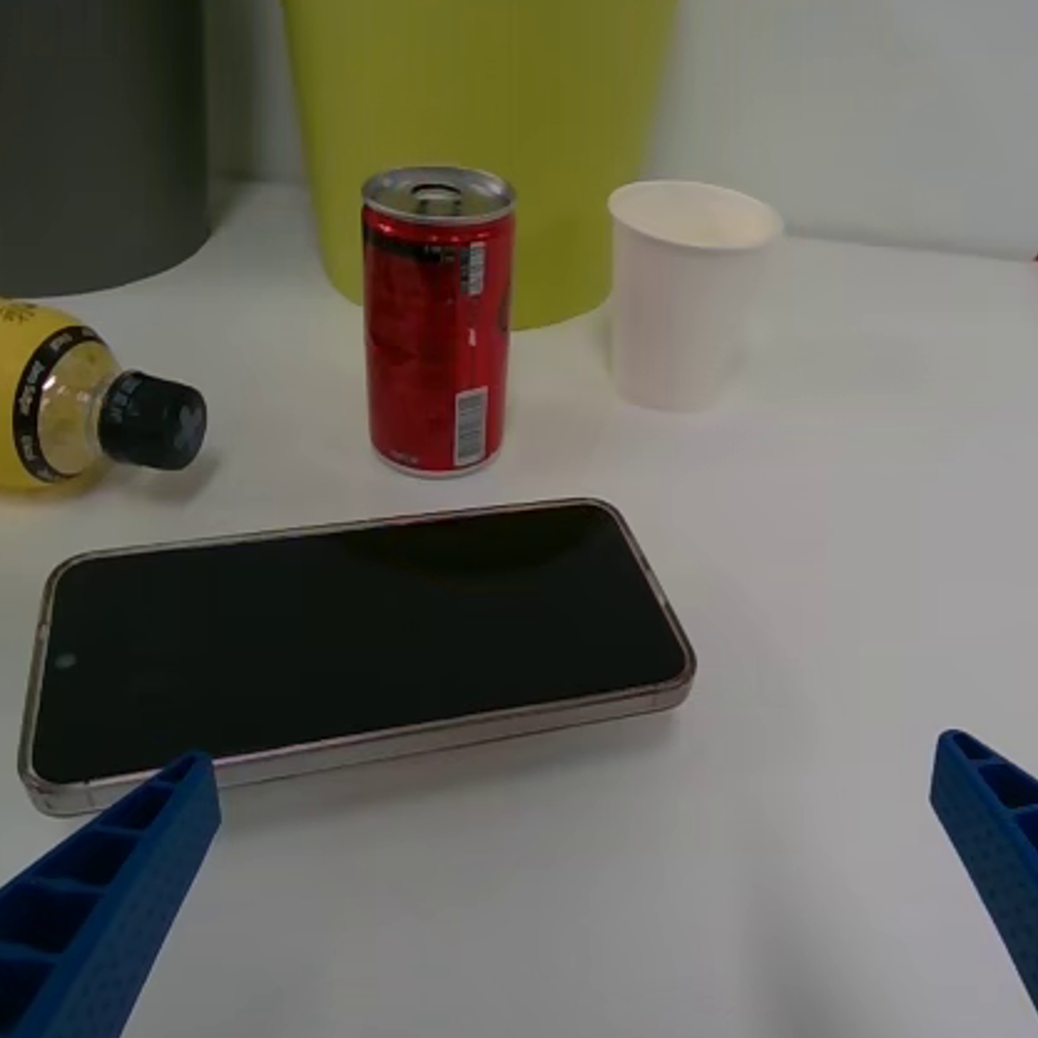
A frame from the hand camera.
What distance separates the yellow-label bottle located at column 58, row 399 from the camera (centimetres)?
31.9 centimetres
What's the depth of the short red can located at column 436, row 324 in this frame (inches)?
13.1 inches
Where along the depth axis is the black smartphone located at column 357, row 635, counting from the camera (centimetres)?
25.7 centimetres
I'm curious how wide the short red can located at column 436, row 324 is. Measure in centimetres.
5.1 centimetres
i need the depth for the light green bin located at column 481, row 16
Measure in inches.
15.0 inches
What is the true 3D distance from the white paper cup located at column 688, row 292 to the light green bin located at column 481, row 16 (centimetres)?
13.5 centimetres
